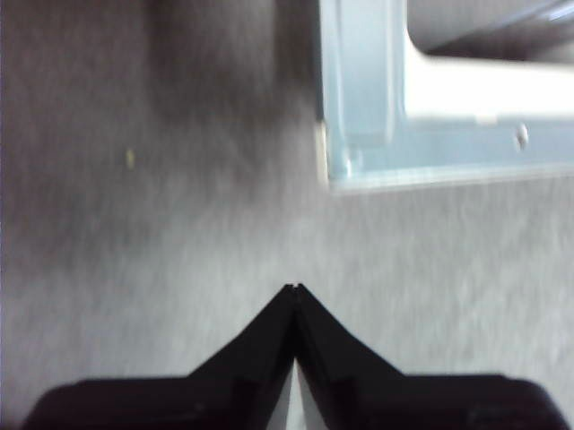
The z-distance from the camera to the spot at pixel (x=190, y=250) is 16.7 centimetres.
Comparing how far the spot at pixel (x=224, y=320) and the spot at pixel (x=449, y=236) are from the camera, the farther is the spot at pixel (x=449, y=236).
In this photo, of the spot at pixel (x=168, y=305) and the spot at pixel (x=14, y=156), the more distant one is the spot at pixel (x=168, y=305).
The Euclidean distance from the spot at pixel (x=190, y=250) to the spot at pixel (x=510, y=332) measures 20.5 centimetres.
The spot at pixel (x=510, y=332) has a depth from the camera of 25.3 centimetres.
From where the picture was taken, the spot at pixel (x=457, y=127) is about 14.8 centimetres away.
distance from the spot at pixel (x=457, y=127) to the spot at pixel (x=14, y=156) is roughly 15.4 centimetres
